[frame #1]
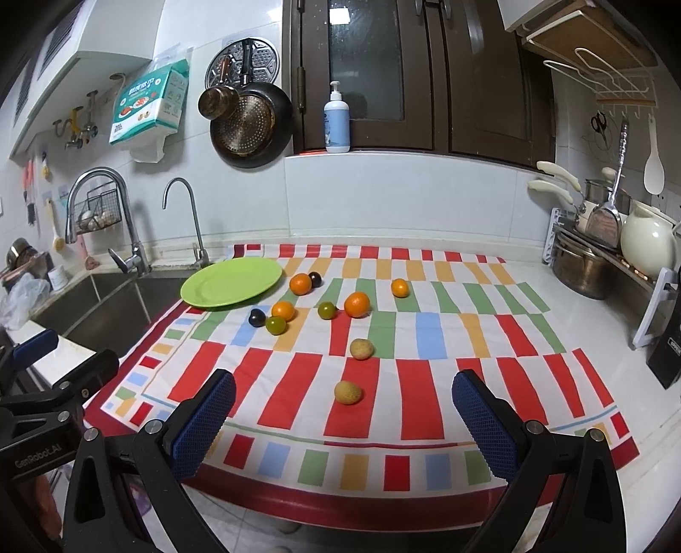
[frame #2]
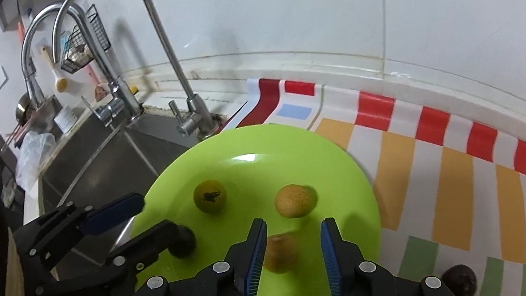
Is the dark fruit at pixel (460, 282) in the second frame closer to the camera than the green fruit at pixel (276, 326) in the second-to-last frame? Yes.
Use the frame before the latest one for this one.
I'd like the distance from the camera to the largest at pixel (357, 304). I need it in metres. 0.391 metres.
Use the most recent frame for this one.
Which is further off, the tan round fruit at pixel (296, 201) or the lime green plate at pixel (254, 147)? The lime green plate.
